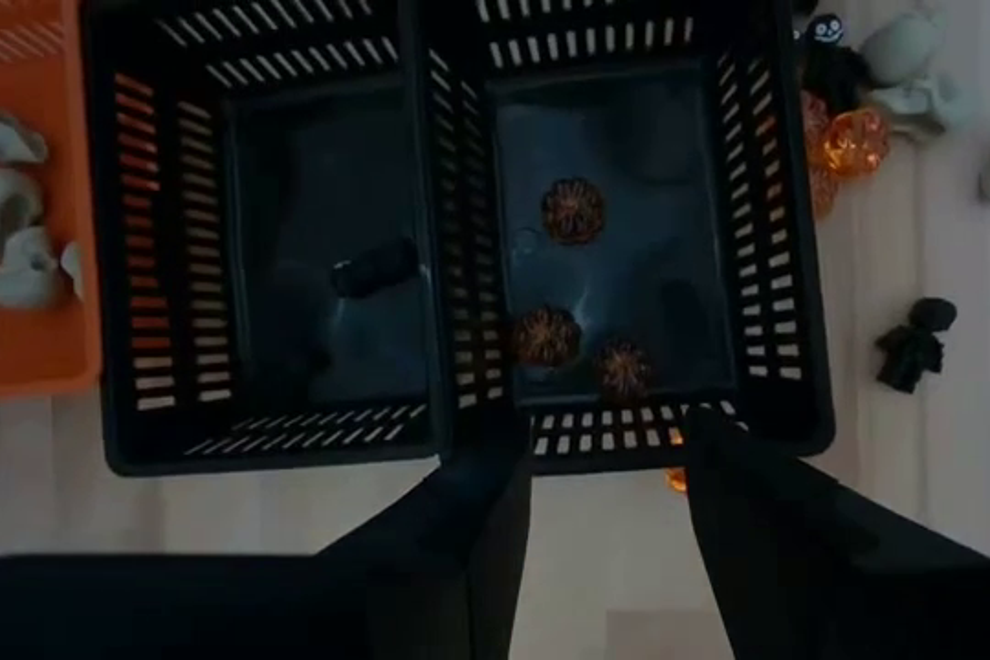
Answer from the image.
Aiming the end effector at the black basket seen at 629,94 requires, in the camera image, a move up.
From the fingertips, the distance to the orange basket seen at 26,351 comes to 10.6 in.
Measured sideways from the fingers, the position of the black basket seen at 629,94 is 0.8 in to the right.
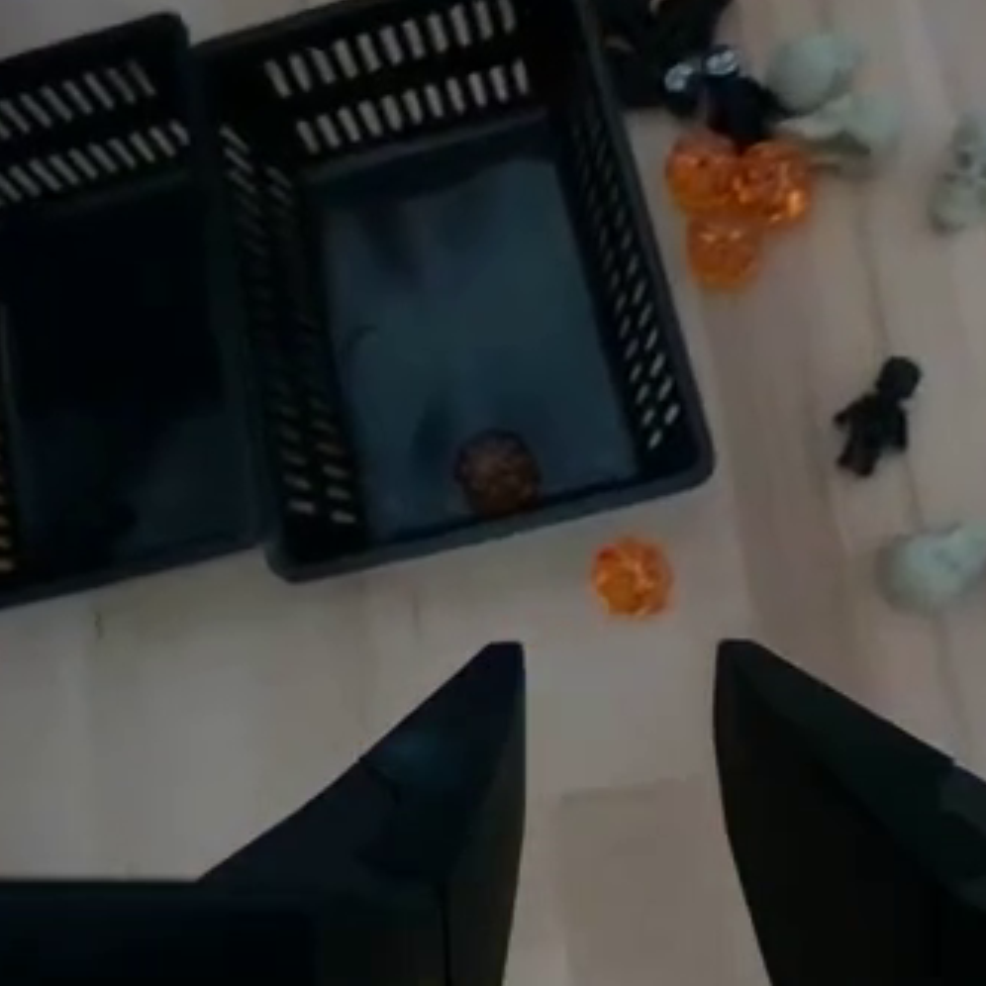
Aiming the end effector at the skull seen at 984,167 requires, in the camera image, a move up.
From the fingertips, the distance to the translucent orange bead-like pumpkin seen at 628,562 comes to 6.6 in.
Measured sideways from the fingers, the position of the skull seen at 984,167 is 4.9 in to the right.
